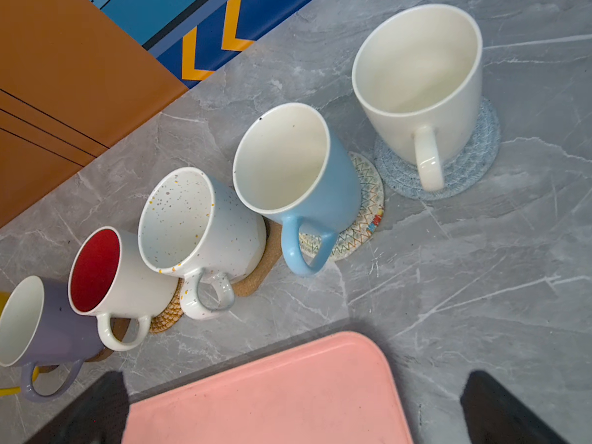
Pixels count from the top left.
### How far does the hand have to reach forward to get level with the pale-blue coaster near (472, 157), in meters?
0.20

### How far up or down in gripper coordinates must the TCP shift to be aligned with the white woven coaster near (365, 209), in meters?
down 0.06

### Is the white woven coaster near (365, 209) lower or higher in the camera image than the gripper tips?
higher

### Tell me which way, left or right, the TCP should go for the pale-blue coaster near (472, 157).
right

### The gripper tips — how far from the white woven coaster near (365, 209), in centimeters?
23

